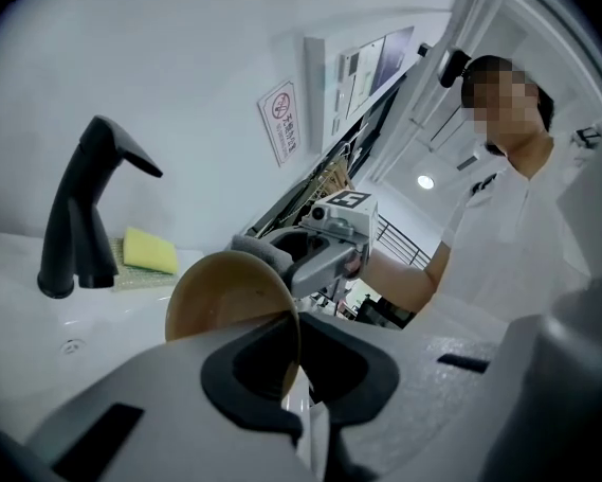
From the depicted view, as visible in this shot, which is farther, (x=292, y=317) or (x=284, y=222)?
(x=284, y=222)

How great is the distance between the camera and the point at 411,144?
12.624ft

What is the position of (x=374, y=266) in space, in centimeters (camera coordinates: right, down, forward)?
(14.5, 5.1, 30.2)

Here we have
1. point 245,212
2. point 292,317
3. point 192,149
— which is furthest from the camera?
point 245,212

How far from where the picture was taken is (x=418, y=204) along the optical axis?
4.995 m

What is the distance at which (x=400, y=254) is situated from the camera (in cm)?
485.8

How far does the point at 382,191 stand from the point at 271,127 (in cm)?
618.0

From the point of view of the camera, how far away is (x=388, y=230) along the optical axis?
5.232 m

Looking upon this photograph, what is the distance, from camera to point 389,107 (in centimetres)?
307.0

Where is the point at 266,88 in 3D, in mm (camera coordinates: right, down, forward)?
(-70, -317, 248)

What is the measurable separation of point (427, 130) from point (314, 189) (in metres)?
5.023

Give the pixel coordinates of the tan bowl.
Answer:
(220, 296)

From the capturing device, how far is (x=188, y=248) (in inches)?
14.75

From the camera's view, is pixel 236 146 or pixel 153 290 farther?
pixel 236 146

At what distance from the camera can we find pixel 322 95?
0.342 m

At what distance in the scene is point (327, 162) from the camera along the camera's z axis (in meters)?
0.660

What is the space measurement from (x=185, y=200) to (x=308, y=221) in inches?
10.46

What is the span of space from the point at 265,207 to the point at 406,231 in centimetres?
569.8
